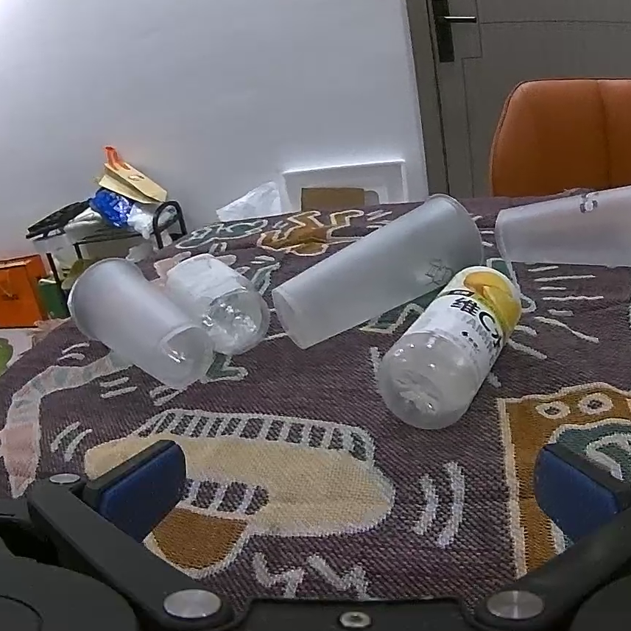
Query: Ignoring the half of the frame that the yellow-capped bottle at (451, 354) is in, which half remains to look at, right or left? Format: JSON
Result: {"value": "left"}
Query: Which side edge, right or left, would the yellow-capped bottle at (451, 354) leave the frame through if it took the shortest horizontal path out? Format: JSON
Result: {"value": "right"}
